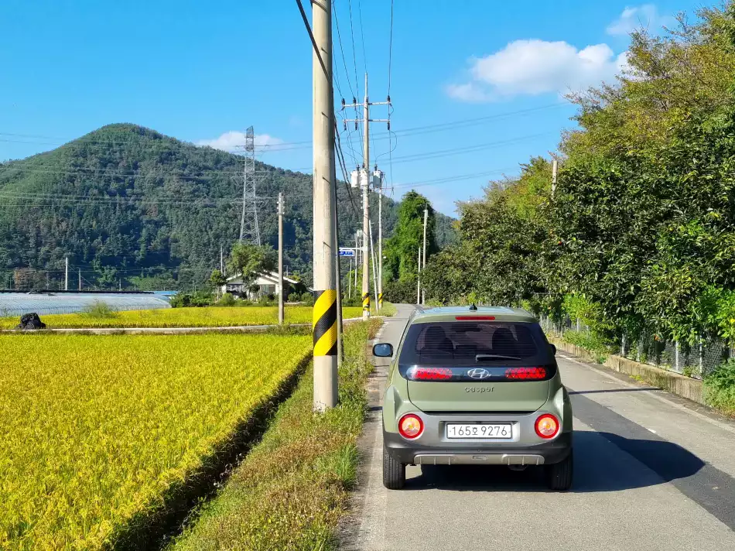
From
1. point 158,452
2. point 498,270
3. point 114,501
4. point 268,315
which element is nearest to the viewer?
point 114,501

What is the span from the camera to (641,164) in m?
18.7

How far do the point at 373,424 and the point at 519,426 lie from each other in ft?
14.9

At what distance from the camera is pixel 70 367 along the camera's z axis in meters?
21.0

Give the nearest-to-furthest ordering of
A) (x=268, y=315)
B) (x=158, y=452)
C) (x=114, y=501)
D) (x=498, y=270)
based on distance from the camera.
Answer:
(x=114, y=501), (x=158, y=452), (x=498, y=270), (x=268, y=315)

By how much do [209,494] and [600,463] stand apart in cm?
401

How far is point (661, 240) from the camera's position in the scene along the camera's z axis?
560 inches

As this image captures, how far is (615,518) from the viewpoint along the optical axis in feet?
20.5

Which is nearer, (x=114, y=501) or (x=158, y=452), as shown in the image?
(x=114, y=501)

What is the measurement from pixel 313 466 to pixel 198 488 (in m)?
1.13

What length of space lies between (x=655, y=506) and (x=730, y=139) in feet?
27.7

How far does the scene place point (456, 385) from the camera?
687 centimetres

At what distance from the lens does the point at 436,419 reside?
6.86m

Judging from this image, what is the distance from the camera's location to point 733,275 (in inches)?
497

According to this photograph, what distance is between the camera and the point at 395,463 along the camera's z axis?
7113 mm

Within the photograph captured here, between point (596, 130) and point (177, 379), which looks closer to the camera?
point (177, 379)

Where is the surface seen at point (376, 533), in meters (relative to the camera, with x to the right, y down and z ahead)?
(0.06, 1.87, 5.85)

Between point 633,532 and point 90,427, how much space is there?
7.48 m

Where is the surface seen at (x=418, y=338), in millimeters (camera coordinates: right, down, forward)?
(449, 559, 7156)

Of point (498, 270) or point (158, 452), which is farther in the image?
point (498, 270)

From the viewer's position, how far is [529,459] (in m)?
6.75

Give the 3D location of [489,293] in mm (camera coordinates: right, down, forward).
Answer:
(5229, 780, 34656)

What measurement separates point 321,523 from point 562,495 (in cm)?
239
